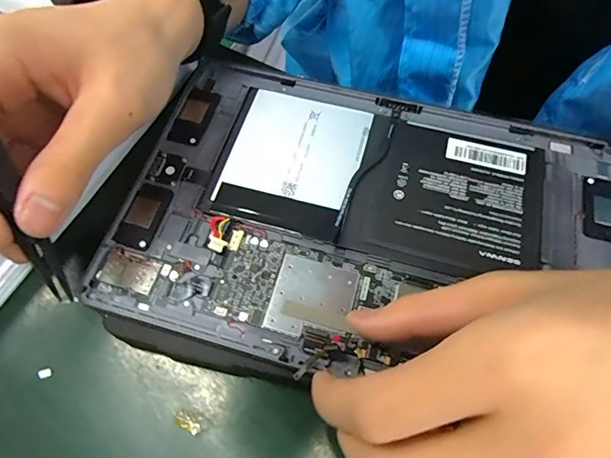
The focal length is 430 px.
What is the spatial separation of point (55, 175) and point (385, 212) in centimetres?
15.4

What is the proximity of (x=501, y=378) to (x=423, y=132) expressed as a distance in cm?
16.4

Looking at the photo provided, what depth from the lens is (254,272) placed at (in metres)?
0.21

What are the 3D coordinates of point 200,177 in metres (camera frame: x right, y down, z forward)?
(-0.059, -0.029, 0.236)

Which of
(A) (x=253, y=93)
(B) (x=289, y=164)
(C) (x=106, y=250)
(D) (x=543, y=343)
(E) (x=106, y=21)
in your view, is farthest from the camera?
(A) (x=253, y=93)

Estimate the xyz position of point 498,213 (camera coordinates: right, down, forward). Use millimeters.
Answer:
(101, -8, 227)

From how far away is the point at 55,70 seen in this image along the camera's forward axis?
0.17m

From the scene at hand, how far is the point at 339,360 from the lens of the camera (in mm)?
192

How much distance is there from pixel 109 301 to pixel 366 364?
0.12 m

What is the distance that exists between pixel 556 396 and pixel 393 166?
0.479 feet

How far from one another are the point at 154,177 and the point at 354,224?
0.11m

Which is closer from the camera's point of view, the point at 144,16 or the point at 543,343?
the point at 543,343

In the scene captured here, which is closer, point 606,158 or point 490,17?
point 490,17

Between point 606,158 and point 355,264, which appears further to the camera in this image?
point 606,158

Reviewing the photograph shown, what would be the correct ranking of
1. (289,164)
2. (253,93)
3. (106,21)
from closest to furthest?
1. (106,21)
2. (289,164)
3. (253,93)

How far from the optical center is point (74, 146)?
16.6 cm

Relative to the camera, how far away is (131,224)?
8.65 inches

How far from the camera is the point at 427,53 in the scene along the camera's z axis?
25.3cm

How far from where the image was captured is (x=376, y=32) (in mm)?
263

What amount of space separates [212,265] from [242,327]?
35 mm

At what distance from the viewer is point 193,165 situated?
0.786 feet

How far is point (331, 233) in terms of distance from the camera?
22.0cm

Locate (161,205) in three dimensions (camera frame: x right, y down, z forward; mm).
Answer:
(-78, -12, 227)
